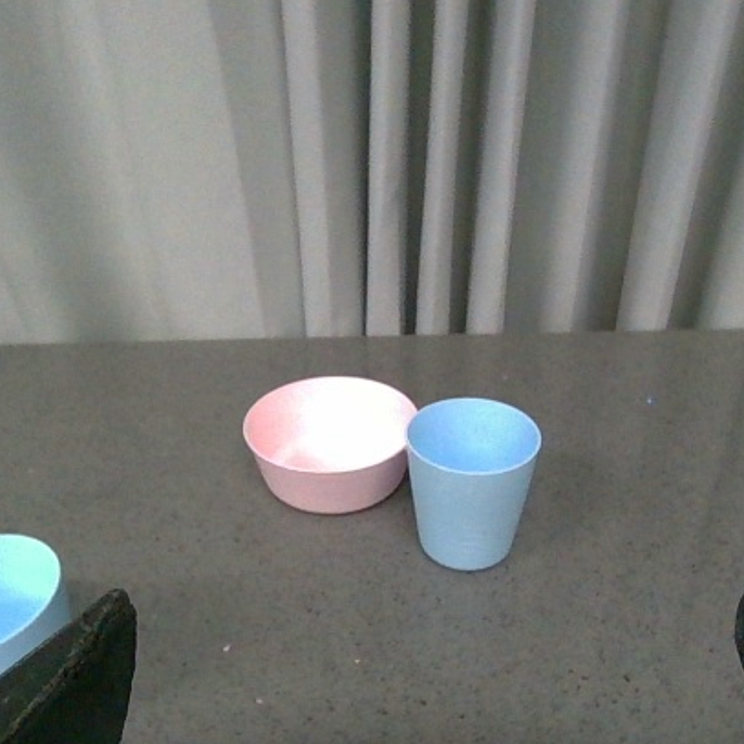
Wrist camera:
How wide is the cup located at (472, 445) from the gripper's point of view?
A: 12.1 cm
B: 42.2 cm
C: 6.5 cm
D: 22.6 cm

C

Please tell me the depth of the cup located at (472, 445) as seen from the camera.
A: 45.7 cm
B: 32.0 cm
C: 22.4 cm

A

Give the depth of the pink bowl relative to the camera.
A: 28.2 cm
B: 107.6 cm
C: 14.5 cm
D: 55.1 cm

D

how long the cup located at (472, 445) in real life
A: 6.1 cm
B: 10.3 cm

B

